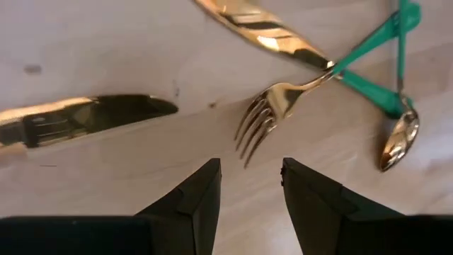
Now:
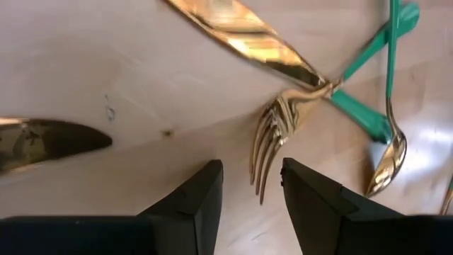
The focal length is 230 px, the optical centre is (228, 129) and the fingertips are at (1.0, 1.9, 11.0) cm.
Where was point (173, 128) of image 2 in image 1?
[216, 102]
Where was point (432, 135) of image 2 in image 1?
out of view
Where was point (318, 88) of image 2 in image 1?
[326, 71]
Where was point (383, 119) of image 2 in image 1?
[395, 97]
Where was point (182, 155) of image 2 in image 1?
[222, 122]
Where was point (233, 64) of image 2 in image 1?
[257, 54]
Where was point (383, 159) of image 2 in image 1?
[393, 133]
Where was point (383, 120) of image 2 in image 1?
[396, 98]
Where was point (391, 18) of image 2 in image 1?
[399, 10]
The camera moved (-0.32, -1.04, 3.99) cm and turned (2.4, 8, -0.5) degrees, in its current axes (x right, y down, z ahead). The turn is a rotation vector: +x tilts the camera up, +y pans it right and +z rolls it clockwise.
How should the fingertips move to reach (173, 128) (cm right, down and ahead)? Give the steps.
Same point in image 1: (216, 102)
Lens distortion: small
Corrected for the turn = (216, 102) rotated by (-2.4, -8, 0.5) degrees = (184, 111)
Parallax in y = 111 - 128 = -17 px
Pixels from centre = 111 - 129 = -18 px
Depth = (focal length · move down - pixels from centre · move ahead) / parallax = (230 · (-1.04) - (-18) · 3.99) / (-17) = (-239.2 - (-71.82)) / (-17) = -167.38 / (-17) = 9.8 cm
Right of the camera = (x - centre x) · depth / focal length = (173 - 228) · 9.8 / 230 = -2.3 cm
Down from the camera = (y - centre y) · depth / focal length = (128 - 129) · 9.8 / 230 = 0.0 cm
Offset = (right, down, depth) - fingertips = (-2.3, 0.0, 9.8) - (1.0, 1.9, 11.0) = (-3.3, -1.9, -1.2) cm
Between the fingers? no
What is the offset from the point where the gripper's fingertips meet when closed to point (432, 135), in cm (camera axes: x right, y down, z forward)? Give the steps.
Same point in image 1: out of view, so can't triangulate
Estimated depth ≈ 26.0 cm
Right of the camera ≈ 23.4 cm
Down from the camera ≈ 0.7 cm
Offset = (right, down, depth) - fingertips = (23.4, 0.7, 26.0) - (1.0, 1.9, 11.0) = (22.4, -1.2, 15.0) cm
Between the fingers? no
